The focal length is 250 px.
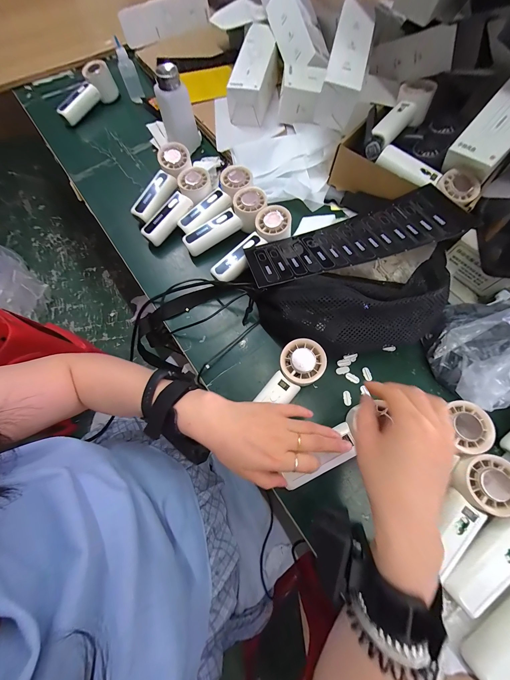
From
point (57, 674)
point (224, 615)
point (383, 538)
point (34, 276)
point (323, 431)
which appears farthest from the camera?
point (34, 276)

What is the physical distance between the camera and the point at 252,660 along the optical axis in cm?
64.7

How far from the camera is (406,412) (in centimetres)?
20.5

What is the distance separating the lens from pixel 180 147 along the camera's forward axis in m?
0.45

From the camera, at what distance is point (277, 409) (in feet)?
0.92

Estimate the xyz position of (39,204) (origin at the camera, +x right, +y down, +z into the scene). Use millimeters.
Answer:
(-1199, -751, 1387)

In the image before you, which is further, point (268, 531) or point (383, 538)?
point (268, 531)

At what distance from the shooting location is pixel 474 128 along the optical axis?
36.3 centimetres

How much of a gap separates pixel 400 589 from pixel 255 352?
0.906 ft

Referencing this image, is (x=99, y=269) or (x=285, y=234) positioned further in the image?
(x=99, y=269)

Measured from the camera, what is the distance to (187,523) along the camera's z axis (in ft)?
1.10

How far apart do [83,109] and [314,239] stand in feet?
2.19

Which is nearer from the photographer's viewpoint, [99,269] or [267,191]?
[267,191]

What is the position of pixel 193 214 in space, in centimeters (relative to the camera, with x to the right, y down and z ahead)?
(-10.8, -22.0, 43.7)

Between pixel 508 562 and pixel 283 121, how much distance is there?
2.477 feet

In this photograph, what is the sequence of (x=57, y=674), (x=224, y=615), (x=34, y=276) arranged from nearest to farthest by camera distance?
(x=57, y=674), (x=224, y=615), (x=34, y=276)

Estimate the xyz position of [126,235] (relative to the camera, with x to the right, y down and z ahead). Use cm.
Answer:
(-23.0, -18.7, 44.7)

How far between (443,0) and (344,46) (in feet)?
0.54

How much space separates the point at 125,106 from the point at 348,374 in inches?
31.51

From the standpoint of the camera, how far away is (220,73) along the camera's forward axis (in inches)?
24.28

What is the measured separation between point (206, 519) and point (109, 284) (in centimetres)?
121.2

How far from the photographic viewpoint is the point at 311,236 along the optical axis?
0.39 metres

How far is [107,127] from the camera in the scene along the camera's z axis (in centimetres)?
61.4
